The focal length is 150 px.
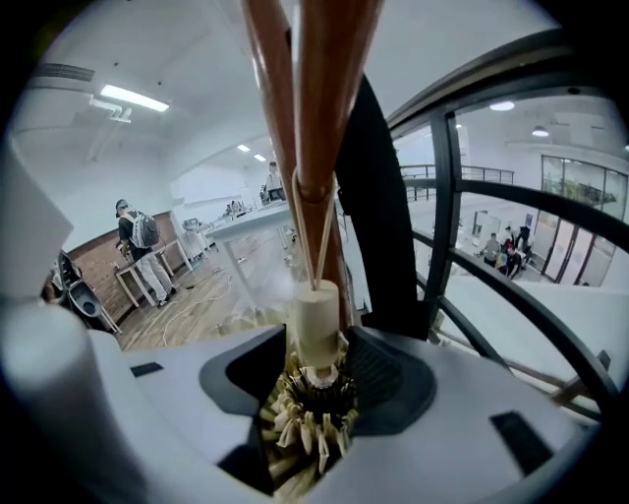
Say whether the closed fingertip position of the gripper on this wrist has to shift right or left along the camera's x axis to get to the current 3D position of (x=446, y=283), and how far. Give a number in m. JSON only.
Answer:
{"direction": "right", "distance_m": 0.417}

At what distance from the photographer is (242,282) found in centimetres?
85.8

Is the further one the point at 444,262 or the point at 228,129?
the point at 228,129

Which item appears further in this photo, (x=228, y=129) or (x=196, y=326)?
(x=228, y=129)

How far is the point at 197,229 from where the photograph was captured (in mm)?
2780

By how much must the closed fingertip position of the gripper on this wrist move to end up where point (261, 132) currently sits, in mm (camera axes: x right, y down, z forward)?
(-1017, -2283, 2106)

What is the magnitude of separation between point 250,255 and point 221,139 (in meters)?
2.40

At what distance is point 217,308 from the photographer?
1349mm

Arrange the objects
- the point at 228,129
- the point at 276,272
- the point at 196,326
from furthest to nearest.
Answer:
the point at 228,129, the point at 276,272, the point at 196,326

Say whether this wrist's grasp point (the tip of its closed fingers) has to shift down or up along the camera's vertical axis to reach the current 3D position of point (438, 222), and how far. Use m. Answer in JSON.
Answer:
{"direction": "up", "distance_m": 0.133}

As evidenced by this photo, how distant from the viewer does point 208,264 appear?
2574mm

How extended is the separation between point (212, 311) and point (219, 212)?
3.92 metres

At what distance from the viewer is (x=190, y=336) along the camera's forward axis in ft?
3.40

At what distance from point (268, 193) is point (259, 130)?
1.23 meters

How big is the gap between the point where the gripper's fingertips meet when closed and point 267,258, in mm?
2283

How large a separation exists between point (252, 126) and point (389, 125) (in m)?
2.98

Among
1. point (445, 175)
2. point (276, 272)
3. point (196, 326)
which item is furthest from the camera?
point (276, 272)

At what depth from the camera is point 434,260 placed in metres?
0.38

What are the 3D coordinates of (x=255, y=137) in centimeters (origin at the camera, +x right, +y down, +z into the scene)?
(-116.4, -216.1, 224.6)

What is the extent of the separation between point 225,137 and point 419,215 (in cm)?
454.9

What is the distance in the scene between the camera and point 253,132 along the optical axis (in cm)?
219.4

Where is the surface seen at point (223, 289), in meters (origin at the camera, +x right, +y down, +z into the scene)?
(-1.179, 0.476, 1.656)

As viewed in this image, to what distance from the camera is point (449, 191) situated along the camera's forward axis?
269 mm

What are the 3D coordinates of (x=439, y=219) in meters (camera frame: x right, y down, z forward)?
(0.329, -0.089, 0.324)

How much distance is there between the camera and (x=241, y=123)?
208.0 centimetres

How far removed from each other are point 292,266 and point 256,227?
120.8cm
